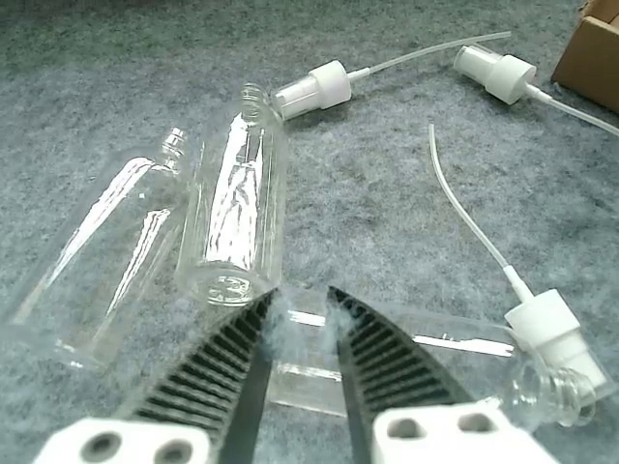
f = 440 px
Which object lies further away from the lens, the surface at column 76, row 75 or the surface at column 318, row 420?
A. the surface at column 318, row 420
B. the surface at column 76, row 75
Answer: B.
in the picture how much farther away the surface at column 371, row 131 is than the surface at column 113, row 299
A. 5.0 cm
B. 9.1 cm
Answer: A.
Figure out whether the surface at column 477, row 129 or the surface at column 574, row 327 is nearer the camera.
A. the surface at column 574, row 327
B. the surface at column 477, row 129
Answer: A.
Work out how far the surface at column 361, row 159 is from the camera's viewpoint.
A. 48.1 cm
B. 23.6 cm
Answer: B.
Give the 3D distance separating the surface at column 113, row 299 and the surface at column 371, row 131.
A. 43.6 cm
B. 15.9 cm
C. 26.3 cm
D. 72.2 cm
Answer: B.
